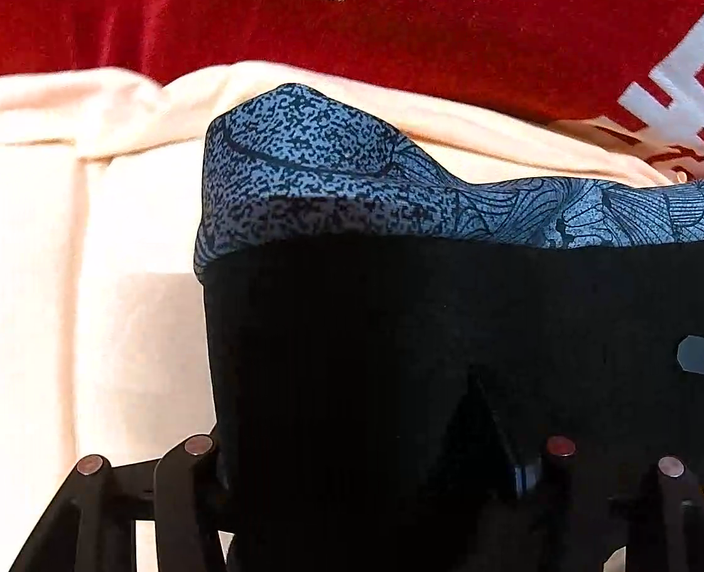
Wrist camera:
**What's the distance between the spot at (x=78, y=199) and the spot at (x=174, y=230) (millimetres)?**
around 78 millimetres

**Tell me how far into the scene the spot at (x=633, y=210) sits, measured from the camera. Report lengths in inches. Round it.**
around 5 inches

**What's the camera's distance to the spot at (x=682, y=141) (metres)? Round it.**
around 0.24 metres

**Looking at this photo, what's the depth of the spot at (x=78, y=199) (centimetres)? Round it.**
around 20 centimetres

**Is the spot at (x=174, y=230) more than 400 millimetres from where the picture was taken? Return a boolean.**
false

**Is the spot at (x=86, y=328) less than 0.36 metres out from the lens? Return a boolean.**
true

